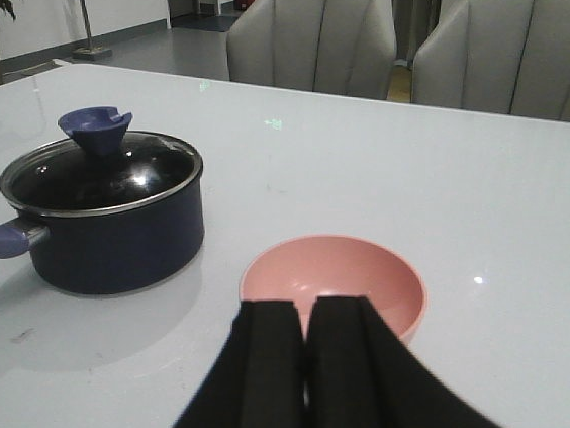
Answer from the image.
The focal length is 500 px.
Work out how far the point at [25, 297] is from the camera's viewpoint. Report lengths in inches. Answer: 17.3 in
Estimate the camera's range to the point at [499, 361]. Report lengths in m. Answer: 0.377 m
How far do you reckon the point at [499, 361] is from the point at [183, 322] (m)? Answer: 0.248 m
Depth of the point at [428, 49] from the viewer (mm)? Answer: 1171 mm
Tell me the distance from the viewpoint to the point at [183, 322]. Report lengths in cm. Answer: 41.3 cm
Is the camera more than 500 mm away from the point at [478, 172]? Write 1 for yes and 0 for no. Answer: 1
